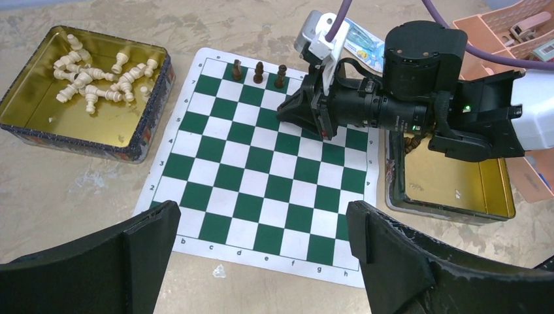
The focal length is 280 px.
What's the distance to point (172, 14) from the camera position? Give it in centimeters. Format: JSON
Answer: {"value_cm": 51.2}
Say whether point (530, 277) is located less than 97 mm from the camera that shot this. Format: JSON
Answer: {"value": true}
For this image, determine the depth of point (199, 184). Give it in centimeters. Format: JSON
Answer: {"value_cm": 39.7}
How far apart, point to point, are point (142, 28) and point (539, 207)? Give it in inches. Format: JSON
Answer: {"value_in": 29.4}
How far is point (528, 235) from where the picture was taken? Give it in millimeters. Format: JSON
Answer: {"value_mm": 445}
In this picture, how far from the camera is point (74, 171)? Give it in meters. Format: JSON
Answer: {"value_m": 0.380}
